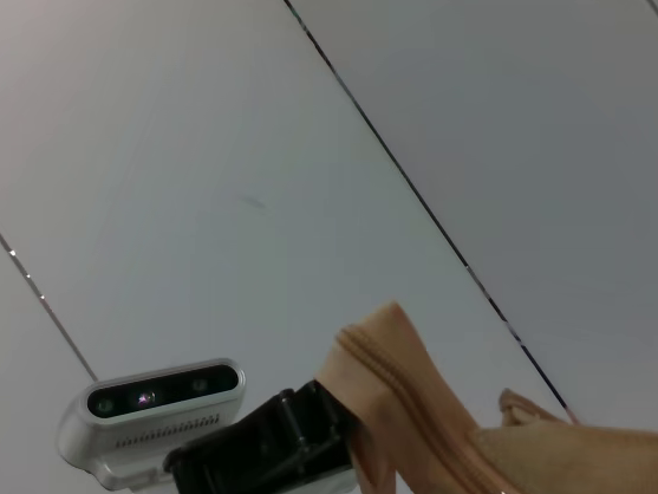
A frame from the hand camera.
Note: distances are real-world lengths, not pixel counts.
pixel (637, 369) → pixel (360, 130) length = 405 mm.
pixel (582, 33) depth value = 685 mm.
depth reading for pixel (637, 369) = 786 mm.
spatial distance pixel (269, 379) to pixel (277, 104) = 312 mm.
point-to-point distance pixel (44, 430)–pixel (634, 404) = 632 mm.
